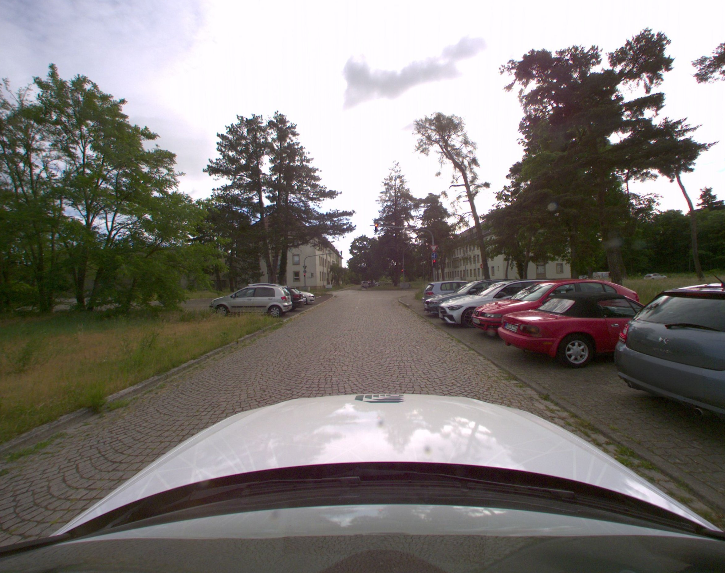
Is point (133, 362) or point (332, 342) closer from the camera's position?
point (133, 362)

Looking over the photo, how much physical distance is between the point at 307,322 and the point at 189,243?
27.2 feet

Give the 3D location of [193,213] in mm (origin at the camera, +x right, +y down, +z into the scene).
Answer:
(-6592, -2825, 11944)

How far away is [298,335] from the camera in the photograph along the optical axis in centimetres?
892

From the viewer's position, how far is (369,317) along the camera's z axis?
1298 centimetres

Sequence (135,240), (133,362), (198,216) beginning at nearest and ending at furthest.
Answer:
(133,362), (198,216), (135,240)

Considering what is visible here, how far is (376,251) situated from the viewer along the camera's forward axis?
5804 centimetres

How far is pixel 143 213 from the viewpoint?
1191cm

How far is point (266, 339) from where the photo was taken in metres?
8.93

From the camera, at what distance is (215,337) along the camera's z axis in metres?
8.39

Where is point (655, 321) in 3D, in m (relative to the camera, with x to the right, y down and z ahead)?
(3.30, 0.39, 3.21)

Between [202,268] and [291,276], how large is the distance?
49635 millimetres

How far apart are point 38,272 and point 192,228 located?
23.6 ft

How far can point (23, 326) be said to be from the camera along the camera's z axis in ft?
33.5

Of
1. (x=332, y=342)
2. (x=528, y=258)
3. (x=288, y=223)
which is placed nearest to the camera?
(x=332, y=342)

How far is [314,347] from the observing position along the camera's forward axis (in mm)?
7158

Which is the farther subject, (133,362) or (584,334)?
(133,362)

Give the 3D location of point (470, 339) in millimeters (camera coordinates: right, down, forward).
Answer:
(2838, 1365, 7661)

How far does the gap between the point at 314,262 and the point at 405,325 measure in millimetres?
54632

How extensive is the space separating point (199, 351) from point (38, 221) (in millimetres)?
9035

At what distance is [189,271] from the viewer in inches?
546

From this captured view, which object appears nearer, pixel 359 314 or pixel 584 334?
pixel 584 334

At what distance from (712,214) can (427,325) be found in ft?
374
